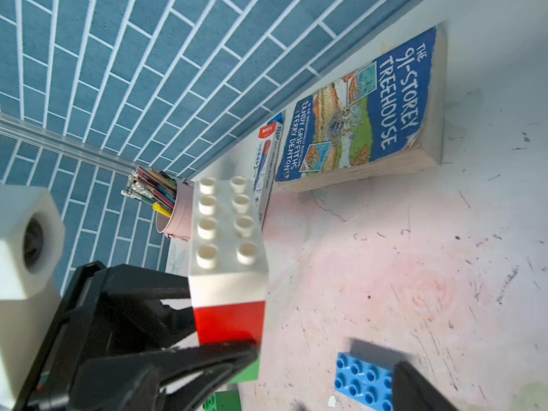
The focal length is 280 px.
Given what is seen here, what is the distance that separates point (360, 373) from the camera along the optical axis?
0.25 metres

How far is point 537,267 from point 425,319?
8.6cm

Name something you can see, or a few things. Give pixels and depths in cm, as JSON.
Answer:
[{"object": "pen packet", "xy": [265, 162], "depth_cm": 48.3}, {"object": "paperback", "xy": [363, 114], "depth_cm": 32.2}]

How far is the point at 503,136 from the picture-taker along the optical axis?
0.781 ft

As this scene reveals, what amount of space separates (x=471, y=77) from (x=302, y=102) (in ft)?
0.69

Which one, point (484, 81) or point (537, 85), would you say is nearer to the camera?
point (537, 85)

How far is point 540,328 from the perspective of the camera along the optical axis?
19.0cm

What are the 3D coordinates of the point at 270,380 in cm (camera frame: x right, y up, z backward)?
(-0.5, -21.2, -36.6)

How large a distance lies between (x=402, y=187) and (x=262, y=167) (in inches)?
9.75

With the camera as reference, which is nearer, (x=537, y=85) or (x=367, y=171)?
(x=537, y=85)

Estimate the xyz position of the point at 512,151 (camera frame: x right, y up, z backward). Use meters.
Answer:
(0.189, 0.040, -0.231)

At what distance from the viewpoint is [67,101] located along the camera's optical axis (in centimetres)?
57.8

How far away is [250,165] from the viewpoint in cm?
55.2

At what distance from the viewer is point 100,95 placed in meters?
0.56

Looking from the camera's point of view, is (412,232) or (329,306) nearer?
(412,232)

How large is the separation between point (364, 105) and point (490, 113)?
117 mm

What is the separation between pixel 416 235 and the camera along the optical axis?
0.27 metres

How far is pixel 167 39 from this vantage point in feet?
1.44
